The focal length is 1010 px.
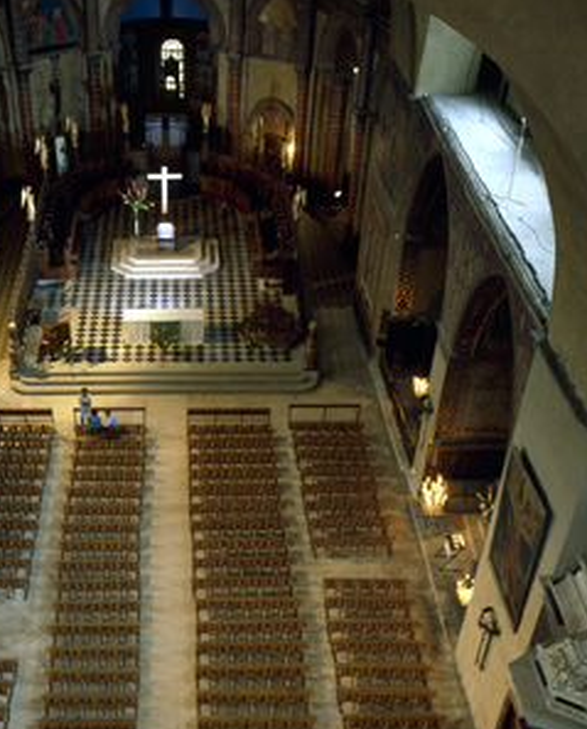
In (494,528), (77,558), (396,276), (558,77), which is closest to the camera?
(558,77)

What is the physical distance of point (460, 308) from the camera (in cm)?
1746

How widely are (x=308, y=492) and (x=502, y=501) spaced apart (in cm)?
567

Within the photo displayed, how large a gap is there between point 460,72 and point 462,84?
0.77 feet

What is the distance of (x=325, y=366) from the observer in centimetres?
2344

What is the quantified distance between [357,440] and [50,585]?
7.16 m

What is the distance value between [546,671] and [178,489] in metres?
9.98

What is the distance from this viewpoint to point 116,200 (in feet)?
93.6

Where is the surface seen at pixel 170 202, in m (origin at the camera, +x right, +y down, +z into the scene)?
(-3.51, -4.53, 28.96)

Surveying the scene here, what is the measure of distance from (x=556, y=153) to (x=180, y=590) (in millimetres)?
9705

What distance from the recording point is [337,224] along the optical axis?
96.3 feet

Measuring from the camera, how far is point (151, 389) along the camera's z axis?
72.6 ft

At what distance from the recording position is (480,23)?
10627 mm

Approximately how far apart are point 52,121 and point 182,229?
5.42 metres

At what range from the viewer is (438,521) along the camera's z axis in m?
19.1

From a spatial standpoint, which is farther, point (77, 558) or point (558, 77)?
point (77, 558)

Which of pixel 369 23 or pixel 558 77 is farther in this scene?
pixel 369 23

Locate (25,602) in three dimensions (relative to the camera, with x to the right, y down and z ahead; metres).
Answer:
(-4.56, 4.06, 16.55)

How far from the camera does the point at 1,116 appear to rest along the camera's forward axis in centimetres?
2815

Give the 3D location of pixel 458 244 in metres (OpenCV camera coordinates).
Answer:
(2.65, -1.93, 17.47)

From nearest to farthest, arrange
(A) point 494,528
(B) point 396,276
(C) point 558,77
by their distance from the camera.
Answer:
(C) point 558,77, (A) point 494,528, (B) point 396,276

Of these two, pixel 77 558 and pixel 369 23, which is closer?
pixel 77 558

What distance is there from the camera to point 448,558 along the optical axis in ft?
59.8
